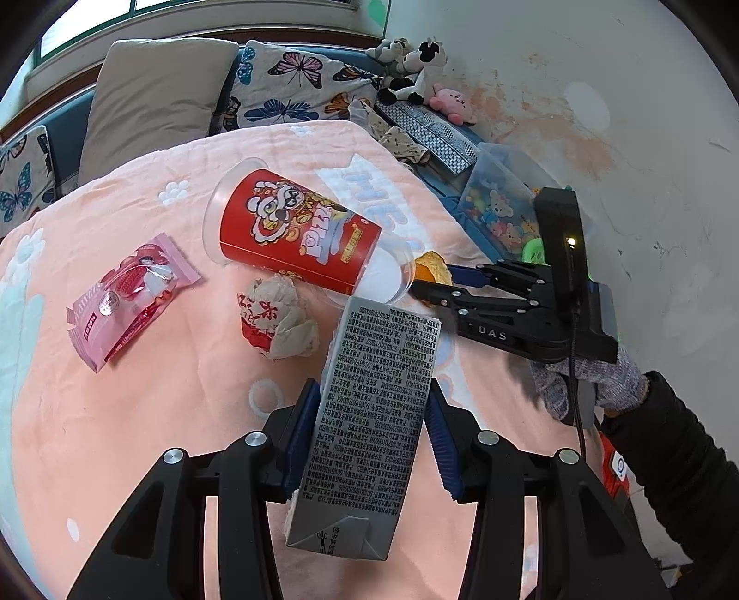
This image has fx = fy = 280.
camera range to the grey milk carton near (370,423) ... 9.7 centimeters
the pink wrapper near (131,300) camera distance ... 16.2 centimeters
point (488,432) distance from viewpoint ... 7.7 centimeters
